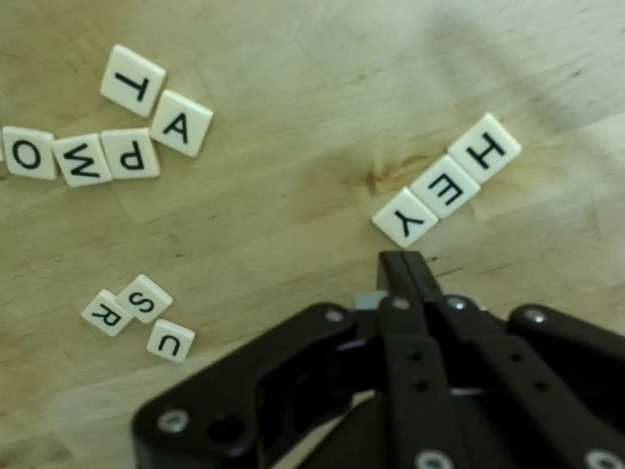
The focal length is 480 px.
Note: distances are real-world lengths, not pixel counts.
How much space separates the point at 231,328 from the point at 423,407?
14.9cm

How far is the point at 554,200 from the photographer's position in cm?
17.7

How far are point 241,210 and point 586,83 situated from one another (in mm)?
130

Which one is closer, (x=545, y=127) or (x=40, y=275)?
(x=545, y=127)

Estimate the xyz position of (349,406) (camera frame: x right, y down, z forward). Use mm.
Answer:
(10, 45, 124)

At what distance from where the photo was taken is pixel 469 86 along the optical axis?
16.2 cm

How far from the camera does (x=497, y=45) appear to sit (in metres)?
0.155

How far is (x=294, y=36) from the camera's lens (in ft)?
0.521

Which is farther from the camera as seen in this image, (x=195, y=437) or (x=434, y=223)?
(x=434, y=223)

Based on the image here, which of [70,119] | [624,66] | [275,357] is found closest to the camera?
[275,357]

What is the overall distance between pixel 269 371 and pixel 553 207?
13.3cm

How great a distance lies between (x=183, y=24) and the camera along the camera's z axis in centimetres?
16.0

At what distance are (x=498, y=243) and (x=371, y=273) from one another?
51mm

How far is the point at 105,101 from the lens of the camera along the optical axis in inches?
6.87

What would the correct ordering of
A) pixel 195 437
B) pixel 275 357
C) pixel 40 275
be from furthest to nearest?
1. pixel 40 275
2. pixel 275 357
3. pixel 195 437

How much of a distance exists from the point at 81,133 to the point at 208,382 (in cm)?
12.8

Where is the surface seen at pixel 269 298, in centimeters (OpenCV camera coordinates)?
(-1.9, 2.8, 20.9)

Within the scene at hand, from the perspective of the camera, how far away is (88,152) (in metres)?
0.180

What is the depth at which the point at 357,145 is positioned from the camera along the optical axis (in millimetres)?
175

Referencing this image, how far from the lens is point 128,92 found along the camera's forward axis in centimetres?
16.8

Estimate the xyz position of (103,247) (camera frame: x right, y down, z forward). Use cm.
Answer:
(-8.9, 0.6, 20.5)

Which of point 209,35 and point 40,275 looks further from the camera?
point 40,275

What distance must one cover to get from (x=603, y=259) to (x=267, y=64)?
14.7 cm
